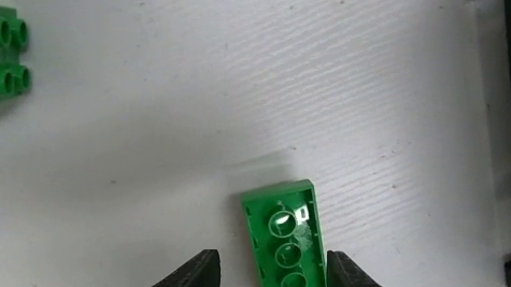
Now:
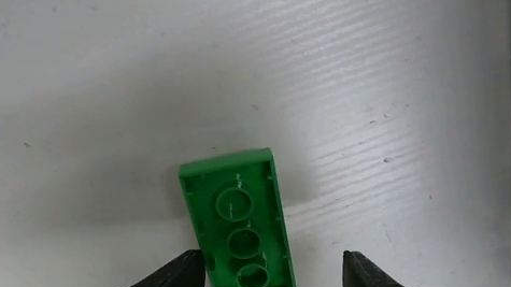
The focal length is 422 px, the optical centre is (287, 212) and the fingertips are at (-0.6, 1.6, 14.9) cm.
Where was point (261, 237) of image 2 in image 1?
[302, 250]
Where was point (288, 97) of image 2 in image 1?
[319, 139]
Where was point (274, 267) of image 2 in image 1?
[311, 275]
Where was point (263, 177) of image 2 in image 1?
[305, 202]
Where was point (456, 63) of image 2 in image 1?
[445, 110]
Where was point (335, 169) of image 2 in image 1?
[354, 194]
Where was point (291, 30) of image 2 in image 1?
[321, 89]
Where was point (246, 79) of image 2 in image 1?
[287, 126]
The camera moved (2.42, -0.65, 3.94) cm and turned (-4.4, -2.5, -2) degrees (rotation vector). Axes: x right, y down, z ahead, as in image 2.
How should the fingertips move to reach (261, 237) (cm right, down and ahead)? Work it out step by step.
In image 1: (302, 250)
Lens distortion: small
With the camera's turn undone = (302, 250) rotated by (4.4, 2.5, 2) degrees = (320, 218)
Parallax in x = 320 - 261 = 59 px
Pixels from centre = 320 - 287 = 33 px
Depth = (focal length * move right - pixels from centre * move ahead) / parallax = (422 * 2.42 - 33 * 3.94) / 59 = (1021.24 - 130.02) / 59 = 891.22 / 59 = 15.1 cm
Right of the camera = (x - centre x) * depth / focal length = (261 - 287) * 15.1 / 422 = -0.9 cm
Down from the camera = (y - centre y) * depth / focal length = (237 - 212) * 15.1 / 422 = 0.9 cm
Offset = (right, down, depth) - fingertips = (-0.9, 0.9, 15.1) - (-0.6, 1.6, 14.9) = (-0.3, -0.7, 0.2) cm
Between the fingers? maybe
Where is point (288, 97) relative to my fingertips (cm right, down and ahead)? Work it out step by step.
In image 1: (319, 139)
Lens distortion: small
With the camera's turn undone = (319, 139) rotated by (4.4, 2.5, 2) degrees = (341, 106)
Parallax in x = 341 - 288 = 53 px
Pixels from centre = 341 - 287 = 54 px
Depth = (focal length * move right - pixels from centre * move ahead) / parallax = (422 * 2.42 - 54 * 3.94) / 53 = (1021.24 - 212.76) / 53 = 808.48 / 53 = 15.3 cm
Right of the camera = (x - centre x) * depth / focal length = (288 - 287) * 15.3 / 422 = 0.0 cm
Down from the camera = (y - centre y) * depth / focal length = (97 - 212) * 15.3 / 422 = -4.2 cm
Offset = (right, down, depth) - fingertips = (0.0, -4.2, 15.3) - (-0.6, 1.6, 14.9) = (0.6, -5.8, 0.4) cm
Between the fingers? no
